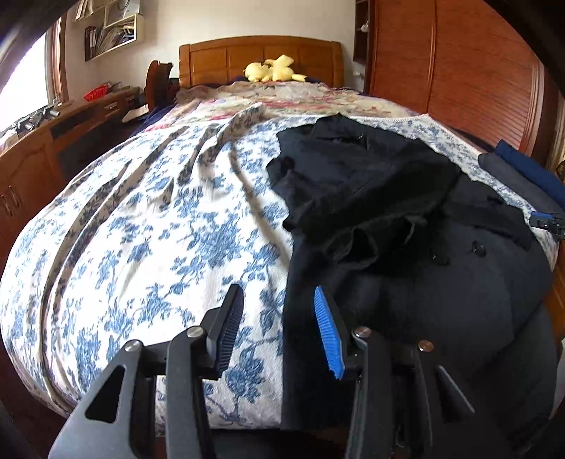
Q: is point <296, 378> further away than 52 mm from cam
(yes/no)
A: Yes
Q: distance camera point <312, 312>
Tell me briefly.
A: Maybe 136 mm.
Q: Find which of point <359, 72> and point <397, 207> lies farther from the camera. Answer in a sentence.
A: The farther one is point <359, 72>.
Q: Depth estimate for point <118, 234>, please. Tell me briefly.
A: 223 mm from the camera.
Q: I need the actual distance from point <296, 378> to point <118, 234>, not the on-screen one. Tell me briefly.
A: About 262 mm apart.
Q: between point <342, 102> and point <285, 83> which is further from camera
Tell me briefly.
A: Probably point <285, 83>.
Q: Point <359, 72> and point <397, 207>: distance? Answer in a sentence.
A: The distance is about 2253 mm.
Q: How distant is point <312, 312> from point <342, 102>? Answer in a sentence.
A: The distance is about 1273 mm.
